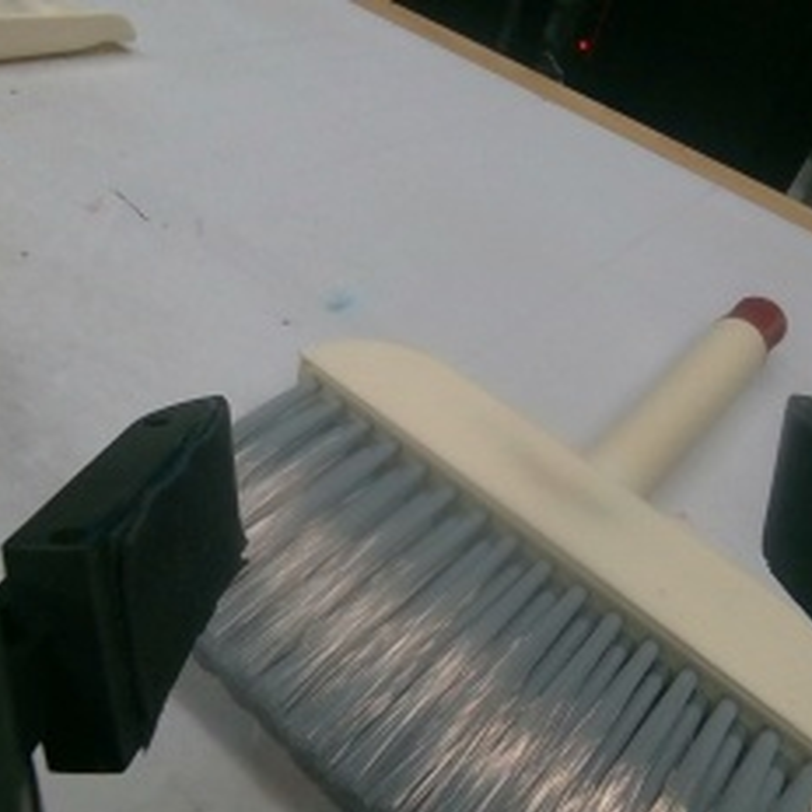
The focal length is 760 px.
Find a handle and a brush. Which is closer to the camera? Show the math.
Handle: pixel (649, 439), depth ~ 23.0 cm
Brush: pixel (523, 673), depth ~ 15.0 cm
Depths: 15.0 < 23.0
Answer: brush
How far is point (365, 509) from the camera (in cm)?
17.0
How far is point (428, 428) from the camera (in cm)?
18.6
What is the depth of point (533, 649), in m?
0.154
